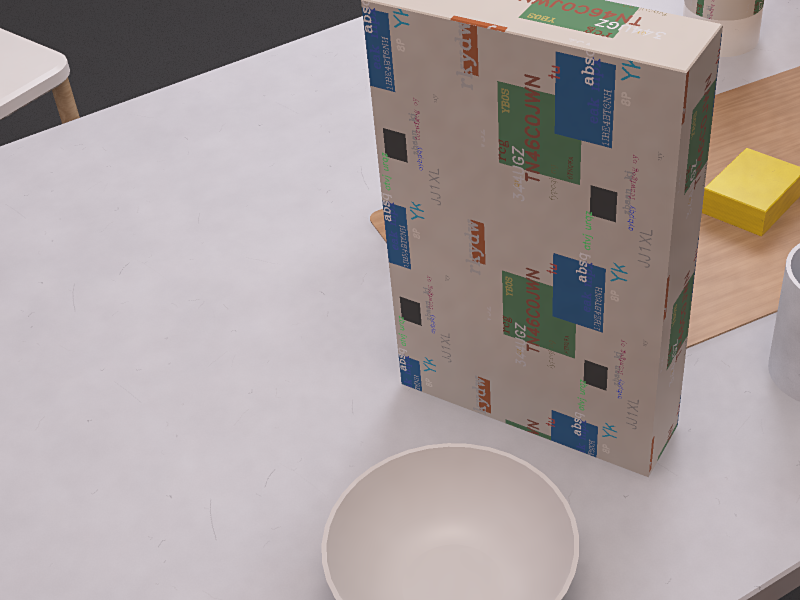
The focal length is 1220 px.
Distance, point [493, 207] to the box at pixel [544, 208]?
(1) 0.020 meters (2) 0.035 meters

(2) 0.035 meters

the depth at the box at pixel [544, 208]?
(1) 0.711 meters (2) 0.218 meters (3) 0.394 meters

(1) 0.711 meters

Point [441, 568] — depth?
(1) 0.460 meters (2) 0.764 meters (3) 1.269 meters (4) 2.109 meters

(2) 0.764 meters

